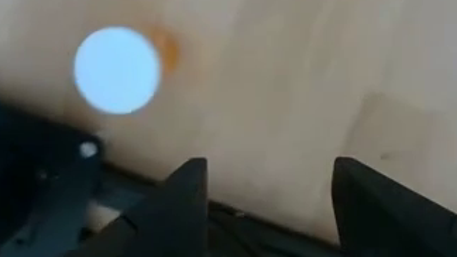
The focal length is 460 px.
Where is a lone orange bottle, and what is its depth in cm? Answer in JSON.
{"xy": [119, 71], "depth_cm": 23.3}
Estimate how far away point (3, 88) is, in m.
0.31
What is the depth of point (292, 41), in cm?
29.1
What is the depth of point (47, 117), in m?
0.29
